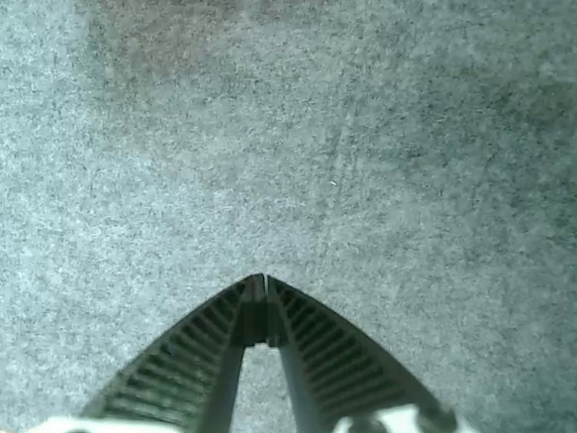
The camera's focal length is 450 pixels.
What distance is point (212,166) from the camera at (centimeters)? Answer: Approx. 26.2 cm
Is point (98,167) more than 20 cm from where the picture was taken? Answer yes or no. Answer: Yes
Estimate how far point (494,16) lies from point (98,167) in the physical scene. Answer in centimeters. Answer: Approx. 23.8 cm
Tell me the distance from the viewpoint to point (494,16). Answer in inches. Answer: Approx. 9.0 in
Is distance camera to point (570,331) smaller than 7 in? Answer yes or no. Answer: No
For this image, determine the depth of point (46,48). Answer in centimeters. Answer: Approx. 26.8 cm
